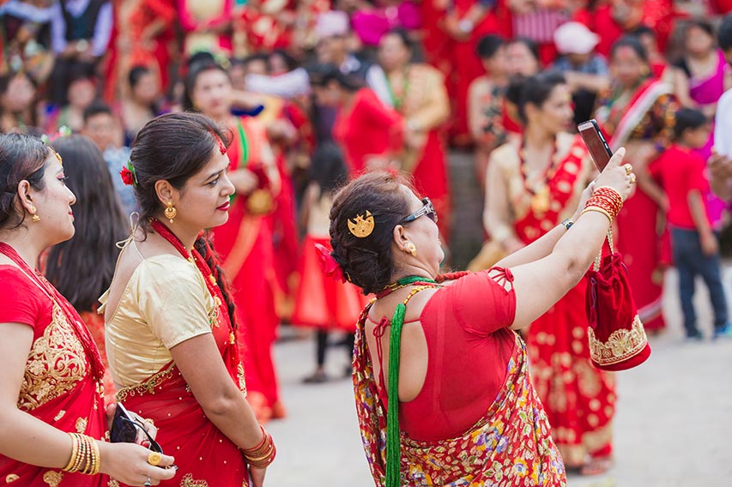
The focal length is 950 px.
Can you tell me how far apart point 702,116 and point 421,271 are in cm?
521

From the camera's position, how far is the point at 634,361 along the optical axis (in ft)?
8.56

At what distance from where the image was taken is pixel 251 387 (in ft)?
18.7

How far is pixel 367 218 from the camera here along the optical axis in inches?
94.6

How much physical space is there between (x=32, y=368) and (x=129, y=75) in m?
7.20

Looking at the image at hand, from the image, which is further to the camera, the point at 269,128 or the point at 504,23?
the point at 504,23

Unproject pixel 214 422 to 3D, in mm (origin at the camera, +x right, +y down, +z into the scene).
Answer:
(-399, 469, 2497)

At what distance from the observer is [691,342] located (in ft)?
22.2

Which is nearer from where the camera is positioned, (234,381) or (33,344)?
(33,344)

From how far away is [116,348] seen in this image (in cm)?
255

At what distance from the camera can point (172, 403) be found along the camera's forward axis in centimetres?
252

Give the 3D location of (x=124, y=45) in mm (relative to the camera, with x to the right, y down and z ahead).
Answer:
(-2592, -2136, 10219)

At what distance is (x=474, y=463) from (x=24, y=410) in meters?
1.10

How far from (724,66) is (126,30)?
246 inches

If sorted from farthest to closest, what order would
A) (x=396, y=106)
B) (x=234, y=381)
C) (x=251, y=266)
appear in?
(x=396, y=106) > (x=251, y=266) > (x=234, y=381)

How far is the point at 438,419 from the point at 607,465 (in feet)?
8.31

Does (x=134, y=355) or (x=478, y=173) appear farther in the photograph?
(x=478, y=173)

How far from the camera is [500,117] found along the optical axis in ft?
26.6

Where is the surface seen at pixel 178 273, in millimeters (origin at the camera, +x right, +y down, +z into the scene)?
(-483, 79, 2455)

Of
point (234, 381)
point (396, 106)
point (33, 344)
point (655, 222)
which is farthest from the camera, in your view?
point (396, 106)

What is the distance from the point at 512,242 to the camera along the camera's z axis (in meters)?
4.77

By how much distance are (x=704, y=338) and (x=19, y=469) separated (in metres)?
5.60

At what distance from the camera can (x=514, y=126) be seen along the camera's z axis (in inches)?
327
